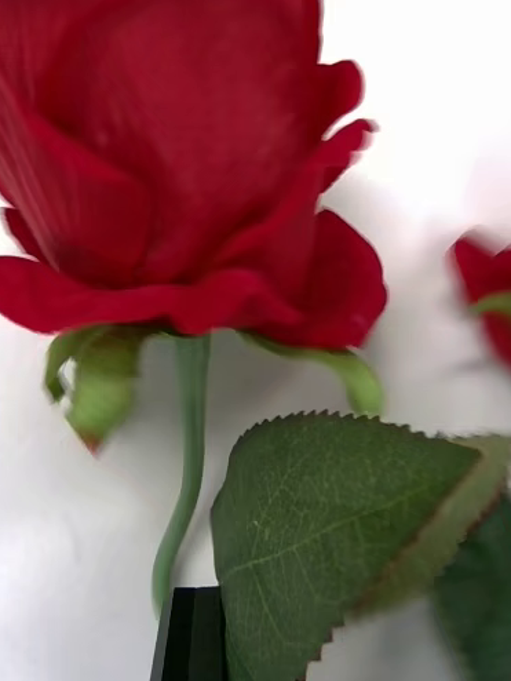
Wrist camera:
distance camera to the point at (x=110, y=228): 8 centimeters
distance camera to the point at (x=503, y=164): 17 centimeters
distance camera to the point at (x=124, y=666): 12 centimeters
